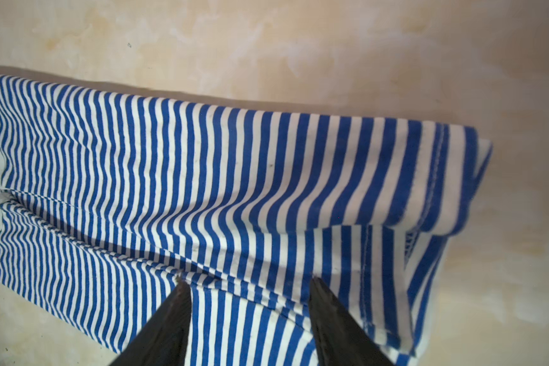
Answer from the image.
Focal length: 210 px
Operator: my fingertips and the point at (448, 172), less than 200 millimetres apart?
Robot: yes
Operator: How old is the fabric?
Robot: I can't tell the fabric's age from a photo.
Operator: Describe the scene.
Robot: A piece of blue and white striped fabric lies folded and wrinkled on a pale beige surface with a mottled pattern. Two dark gripper fingertips reach in from the bottom edge, over the fabric.
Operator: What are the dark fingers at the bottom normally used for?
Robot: They are normally used for gripping and holding objects.
